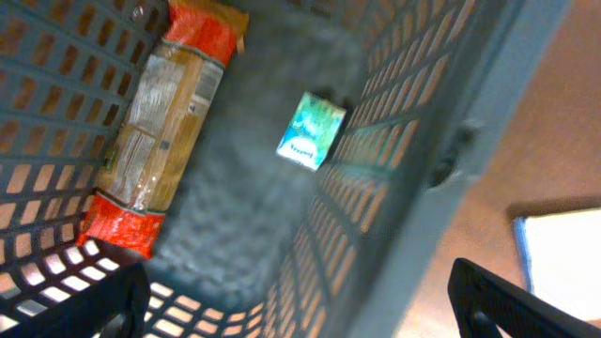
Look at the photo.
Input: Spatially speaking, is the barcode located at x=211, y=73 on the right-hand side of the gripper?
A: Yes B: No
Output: B
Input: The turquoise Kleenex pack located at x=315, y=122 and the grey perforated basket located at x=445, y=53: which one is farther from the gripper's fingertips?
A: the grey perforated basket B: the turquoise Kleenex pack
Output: B
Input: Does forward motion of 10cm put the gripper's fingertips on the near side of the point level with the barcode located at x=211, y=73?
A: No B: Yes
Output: B
